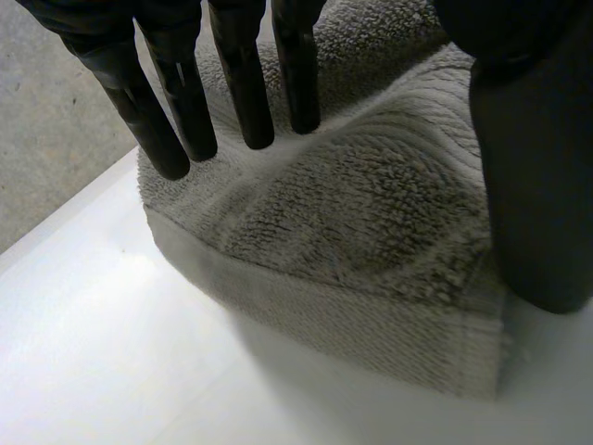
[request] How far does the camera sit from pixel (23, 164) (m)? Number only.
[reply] 0.513
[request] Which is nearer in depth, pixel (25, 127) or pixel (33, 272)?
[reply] pixel (33, 272)
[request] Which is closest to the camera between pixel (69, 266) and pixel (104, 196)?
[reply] pixel (69, 266)
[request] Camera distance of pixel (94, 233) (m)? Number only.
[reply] 0.309
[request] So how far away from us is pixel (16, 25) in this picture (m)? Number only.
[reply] 0.467
